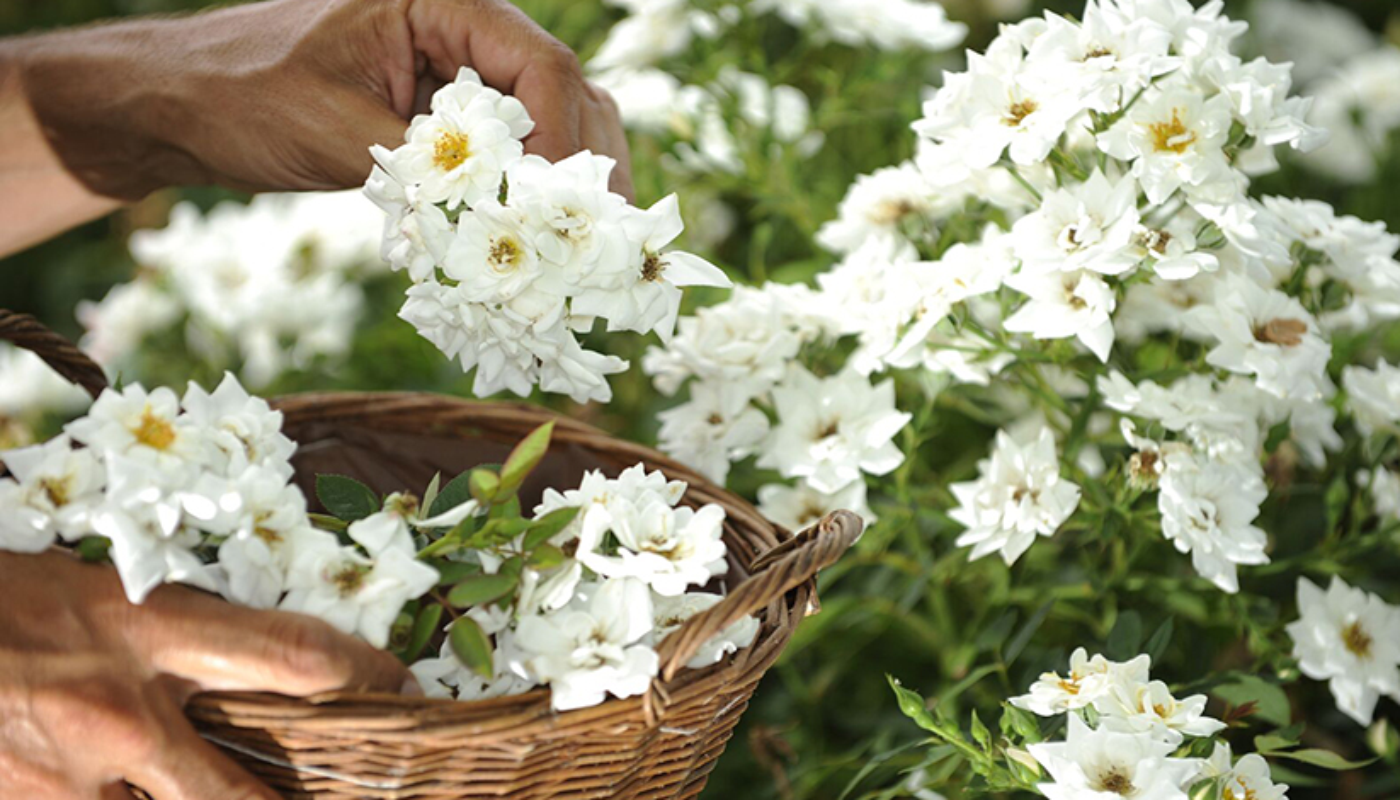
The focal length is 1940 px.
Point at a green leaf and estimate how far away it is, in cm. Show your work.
Position in the image: (1324, 760)
Edges: (1271, 753), (1373, 763)
Apparent span = sqrt((1373 - 1271)**2 + (763 - 753)**2) = 102 px
Real span ~ 2.8 cm
Distance from the camera = focal length * real span / apparent span = 1940 * 2.8 / 102 = 53.3 cm
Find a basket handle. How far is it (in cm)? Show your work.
Position in the image: (764, 584)
Edges: (662, 661), (858, 516)
Apparent span = sqrt((858 - 662)**2 + (661 - 516)**2) = 244 px
Real span ~ 5.9 cm
Distance from the camera = focal length * real span / apparent span = 1940 * 5.9 / 244 = 46.9 cm
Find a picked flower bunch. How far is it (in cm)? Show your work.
Position in the image: (523, 249)
Edges: (376, 147), (665, 337)
Apparent span = sqrt((665 - 376)**2 + (337 - 147)**2) = 346 px
Real span ~ 9.0 cm
Distance from the camera = focal length * real span / apparent span = 1940 * 9.0 / 346 = 50.5 cm
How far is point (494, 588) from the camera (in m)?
0.46
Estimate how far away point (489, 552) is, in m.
0.47
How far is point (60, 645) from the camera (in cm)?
44.7
